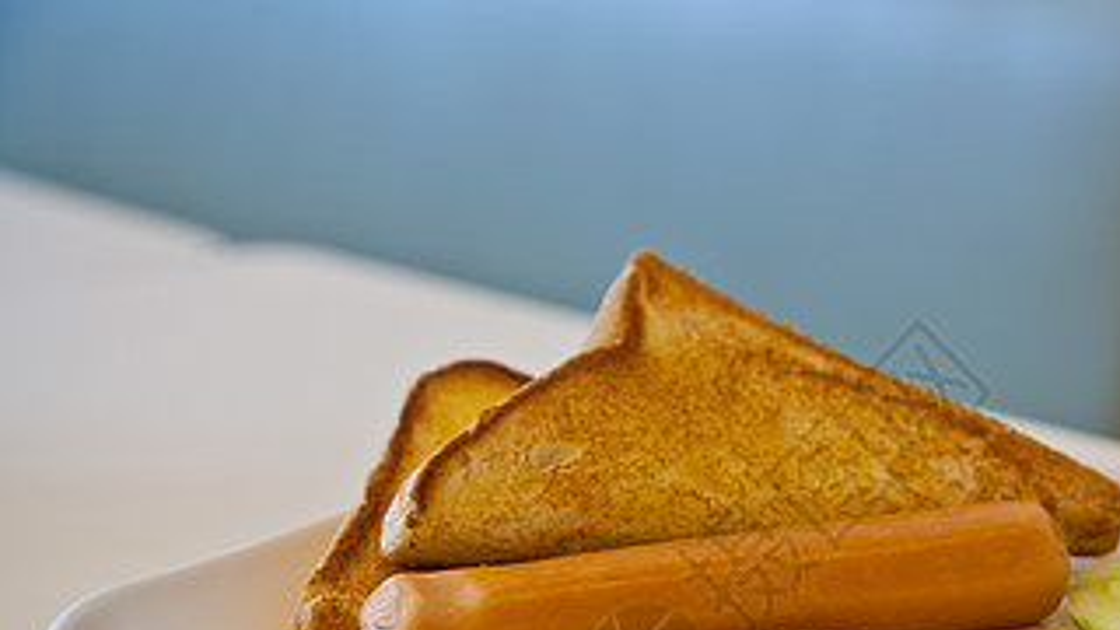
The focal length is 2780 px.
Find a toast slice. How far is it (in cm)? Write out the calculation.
Pixel: (719, 442)
Edges: (404, 484), (1104, 477)
Size in pixels = sqrt((1104 - 404)**2 + (484 - 477)**2) = 700 px
Actual size ~ 13.9 cm
Distance = focal length * actual size / size in pixels = 2780 * 13.9 / 700 = 55.2 cm
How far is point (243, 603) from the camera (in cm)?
52.2
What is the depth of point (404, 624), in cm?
49.0
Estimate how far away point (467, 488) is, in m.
0.522
